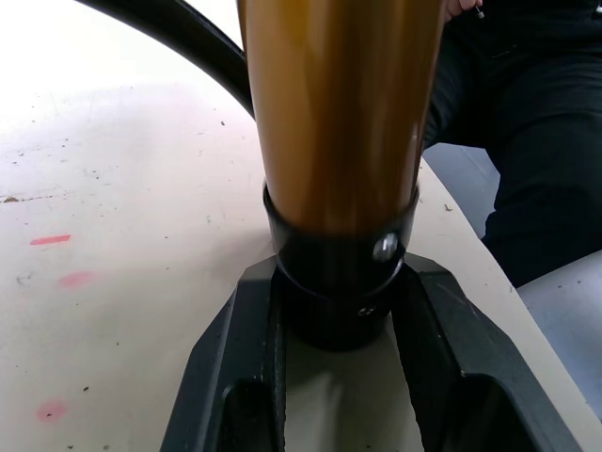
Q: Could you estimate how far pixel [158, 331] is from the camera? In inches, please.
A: Maybe 3.7 inches.
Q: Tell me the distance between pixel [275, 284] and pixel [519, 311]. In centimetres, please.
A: Around 7.6 centimetres.
